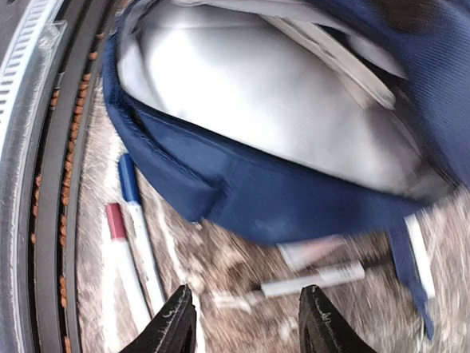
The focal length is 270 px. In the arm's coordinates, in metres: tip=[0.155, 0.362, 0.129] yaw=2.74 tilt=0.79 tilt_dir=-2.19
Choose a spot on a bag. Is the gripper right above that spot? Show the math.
Bag: at (263, 197)
Where the gripper would land: (219, 273)
Gap right in the image ≈ 0.021 m
Gap up in the image ≈ 0.051 m
Image right, in the arm's axes = (cos(yaw), sin(yaw)) = (cos(2.74), sin(2.74)) = (-0.920, 0.391)
Image up, in the arm's axes = (-sin(yaw), cos(yaw)) = (-0.391, -0.920)
Move = gap right × image right + gap up × image up = 0.021 × (-0.920, 0.391) + 0.051 × (-0.391, -0.920) = (-0.039, -0.039) m
Target = tip + move = (0.155, 0.362) + (-0.039, -0.039) = (0.116, 0.323) m
Distance to move = √((-0.039)² + (-0.039)²) = 0.055 m
Lined up (within 0.02 m)? 0.055 ≥ 0.02, so no
